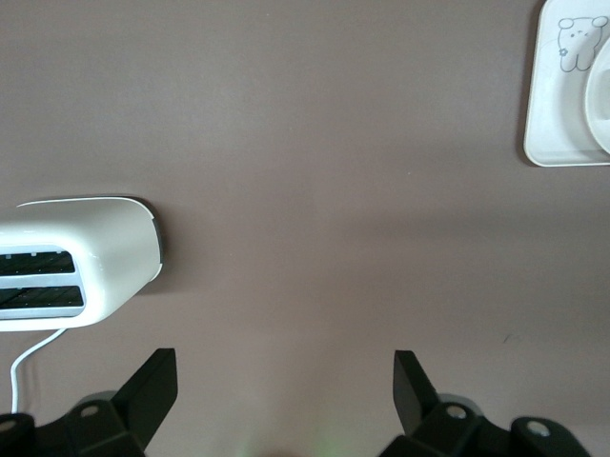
When point (550, 192) and point (112, 265) are compared by distance to the camera, the closer is point (112, 265).
Relative to the camera, point (573, 141) sits at a depth of 50 centimetres.
Point (216, 47) has a depth from the camera of 48 centimetres.
The z-distance from the camera to point (260, 104) is 50 centimetres.
Looking through the camera, point (595, 286) is about 56 centimetres away.
The distance between the lens and point (592, 112) is 49 centimetres.
